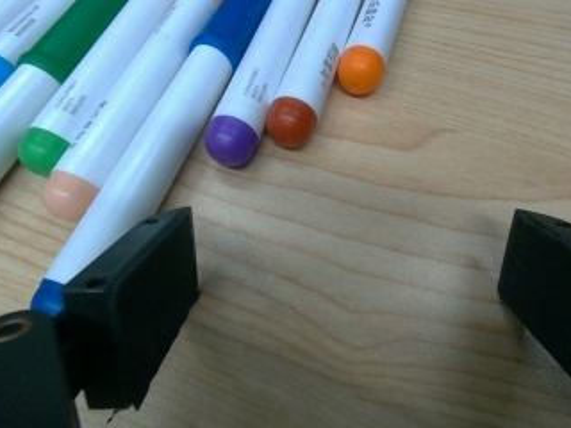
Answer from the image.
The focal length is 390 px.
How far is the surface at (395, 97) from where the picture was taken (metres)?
0.130 m.
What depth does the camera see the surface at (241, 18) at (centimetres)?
13.2 cm.
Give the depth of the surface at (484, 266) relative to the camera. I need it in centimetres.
10.1 cm.
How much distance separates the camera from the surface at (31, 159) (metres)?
0.114 m.
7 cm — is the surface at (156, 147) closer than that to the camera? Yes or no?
No.
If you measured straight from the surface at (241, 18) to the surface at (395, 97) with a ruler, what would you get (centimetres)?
5.9 cm.
